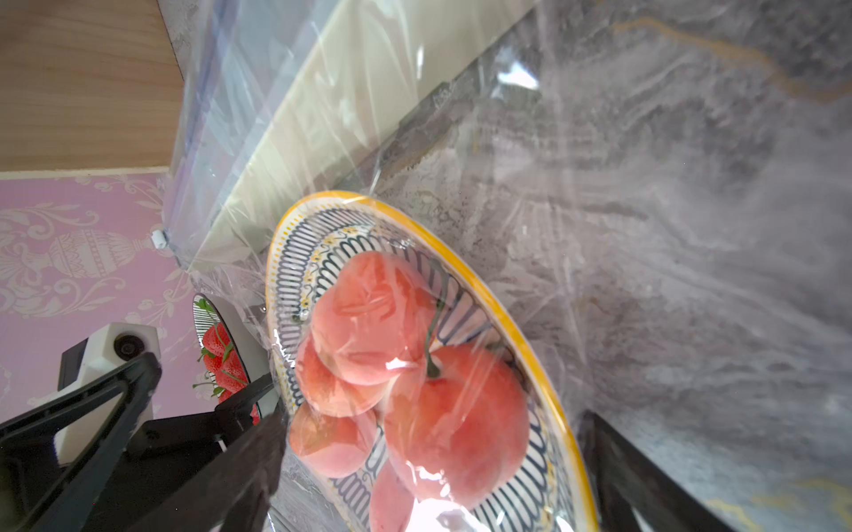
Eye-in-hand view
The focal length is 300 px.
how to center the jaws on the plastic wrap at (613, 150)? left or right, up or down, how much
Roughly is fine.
Correction is 5 centimetres right and 8 centimetres up.
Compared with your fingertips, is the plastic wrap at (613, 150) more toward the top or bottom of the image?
The plastic wrap at (613, 150) is closer to the top edge than the fingertips.
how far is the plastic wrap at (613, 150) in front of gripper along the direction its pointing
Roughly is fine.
Estimated 3 centimetres.
